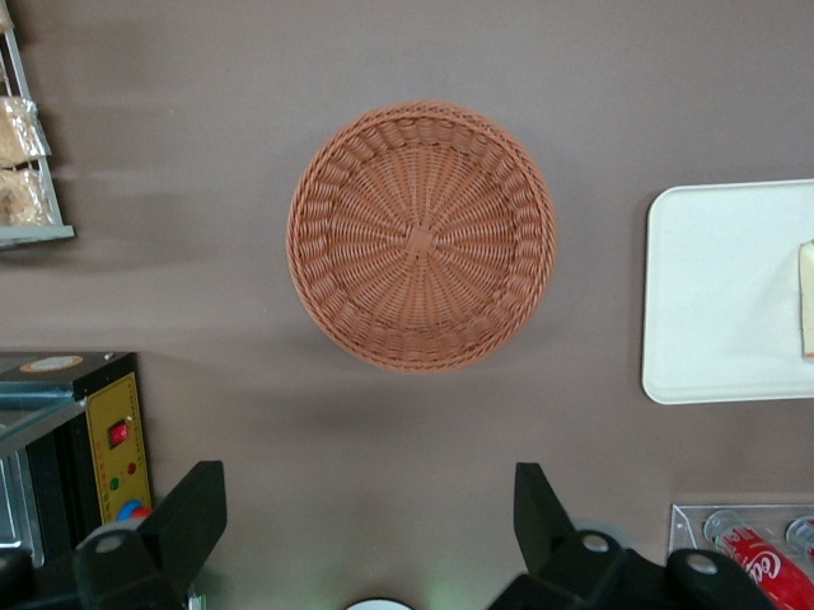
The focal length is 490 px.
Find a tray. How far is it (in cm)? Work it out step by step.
Position in the image: (712, 291)
Opposite edges: (727, 184), (727, 402)
Span in the image = 402 − 184 = 218 px
True span ≈ 26.8 cm
Depth = focal length × true span ÷ span in the image = 490 × 26.8 ÷ 218 = 60.2 cm
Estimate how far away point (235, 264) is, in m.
0.600
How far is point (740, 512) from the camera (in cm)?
64.8
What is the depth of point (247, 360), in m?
0.623
